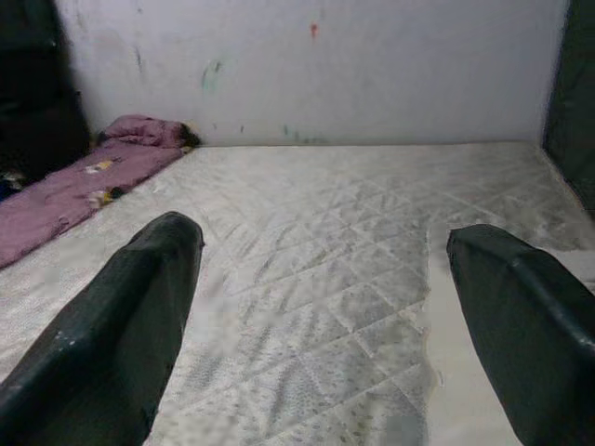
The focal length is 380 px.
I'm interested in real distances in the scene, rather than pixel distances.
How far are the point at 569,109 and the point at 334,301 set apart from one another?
0.779 m

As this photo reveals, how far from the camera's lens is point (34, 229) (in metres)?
1.092

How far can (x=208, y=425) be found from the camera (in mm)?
516

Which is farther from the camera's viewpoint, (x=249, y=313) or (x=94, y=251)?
(x=94, y=251)

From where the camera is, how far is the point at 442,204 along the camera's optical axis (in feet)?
3.069

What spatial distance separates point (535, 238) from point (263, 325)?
581 millimetres

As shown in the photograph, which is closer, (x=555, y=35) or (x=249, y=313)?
(x=249, y=313)

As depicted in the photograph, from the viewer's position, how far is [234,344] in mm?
635

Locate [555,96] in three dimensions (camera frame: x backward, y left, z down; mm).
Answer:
(-1044, -712, -336)

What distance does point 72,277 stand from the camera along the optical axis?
2.880 feet

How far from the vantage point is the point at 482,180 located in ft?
3.321

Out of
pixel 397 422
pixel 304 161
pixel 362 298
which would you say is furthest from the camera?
pixel 304 161

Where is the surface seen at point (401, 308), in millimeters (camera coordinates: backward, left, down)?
(-660, -181, 158)

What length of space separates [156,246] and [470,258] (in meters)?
0.071

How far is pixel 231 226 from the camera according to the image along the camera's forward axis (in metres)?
0.977

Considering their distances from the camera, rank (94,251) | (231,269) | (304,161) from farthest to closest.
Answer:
(304,161) > (94,251) > (231,269)

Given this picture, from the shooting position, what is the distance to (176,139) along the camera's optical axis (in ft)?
4.923

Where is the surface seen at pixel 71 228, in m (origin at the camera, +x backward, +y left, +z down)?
(-1.105, 0.659, 0.029)

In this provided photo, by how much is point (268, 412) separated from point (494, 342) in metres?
0.509

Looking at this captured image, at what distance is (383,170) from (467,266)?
1.094 meters

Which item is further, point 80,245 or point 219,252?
point 80,245

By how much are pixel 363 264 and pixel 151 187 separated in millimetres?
839

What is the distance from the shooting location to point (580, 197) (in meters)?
0.847
